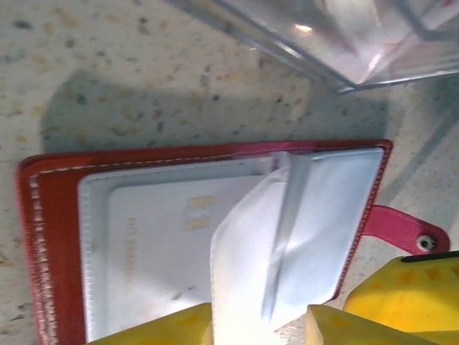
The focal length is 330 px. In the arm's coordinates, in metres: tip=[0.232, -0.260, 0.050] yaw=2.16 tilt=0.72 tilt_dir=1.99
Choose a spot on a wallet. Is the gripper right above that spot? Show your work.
Wallet: at (140, 235)
Spot straight below the gripper: (205, 262)
Offset right in the picture ≈ -0.019 m
Offset up in the picture ≈ 0.022 m
Picture right, in the arm's axes = (cos(yaw), sin(yaw)) = (cos(2.16), sin(2.16)) = (-0.556, 0.831)
Picture up, in the arm's axes = (-sin(yaw), cos(yaw)) = (-0.831, -0.556)
Move = offset right · picture right + offset up · picture up = -0.019 · (-0.556, 0.831) + 0.022 · (-0.831, -0.556) = (-0.008, -0.028) m
Target = tip + move = (0.232, -0.260) + (-0.008, -0.028) = (0.224, -0.288) m
Distance to move = √((-0.008)² + (-0.028)²) = 0.029 m
Lined up (within 0.02 m)? 0.029 ≥ 0.02, so no
